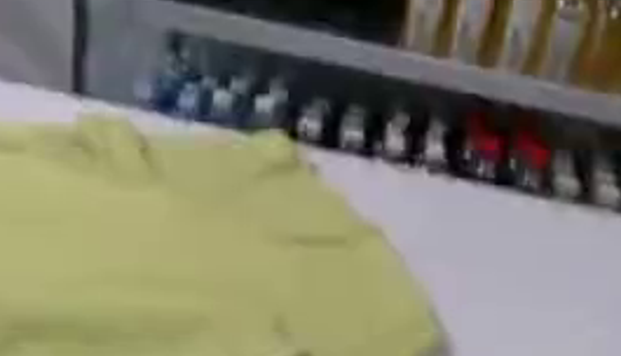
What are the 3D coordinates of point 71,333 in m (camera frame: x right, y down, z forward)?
(-0.096, 0.062, 0.305)

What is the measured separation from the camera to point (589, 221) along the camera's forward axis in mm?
517

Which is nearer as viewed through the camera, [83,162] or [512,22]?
[83,162]

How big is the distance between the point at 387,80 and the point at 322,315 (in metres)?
1.163

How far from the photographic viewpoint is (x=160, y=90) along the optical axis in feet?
4.598

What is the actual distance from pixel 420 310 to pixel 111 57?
164.1 centimetres

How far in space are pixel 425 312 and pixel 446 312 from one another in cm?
1.5

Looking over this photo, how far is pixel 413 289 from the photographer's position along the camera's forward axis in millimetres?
385

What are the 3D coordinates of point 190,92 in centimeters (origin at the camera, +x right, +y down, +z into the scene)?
(-20.8, -14.5, 137.9)

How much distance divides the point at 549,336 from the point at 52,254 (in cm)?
24.1

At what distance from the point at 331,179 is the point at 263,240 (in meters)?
0.109

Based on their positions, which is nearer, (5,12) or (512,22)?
(512,22)

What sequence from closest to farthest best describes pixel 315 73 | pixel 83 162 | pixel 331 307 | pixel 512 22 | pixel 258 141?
pixel 331 307
pixel 83 162
pixel 258 141
pixel 512 22
pixel 315 73

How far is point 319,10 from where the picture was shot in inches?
50.53

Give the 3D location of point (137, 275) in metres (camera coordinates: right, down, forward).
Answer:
(-0.080, 0.045, 0.358)

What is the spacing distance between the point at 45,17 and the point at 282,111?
0.903 m

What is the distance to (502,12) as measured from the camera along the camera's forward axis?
122.2 cm

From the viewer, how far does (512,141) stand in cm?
131.8

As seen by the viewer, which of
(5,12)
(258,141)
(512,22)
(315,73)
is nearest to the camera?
(258,141)

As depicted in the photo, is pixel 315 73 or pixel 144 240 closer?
pixel 144 240

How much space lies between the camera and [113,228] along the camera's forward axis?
15.63 inches

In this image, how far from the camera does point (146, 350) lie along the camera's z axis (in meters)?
0.304

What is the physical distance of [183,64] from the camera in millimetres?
1526
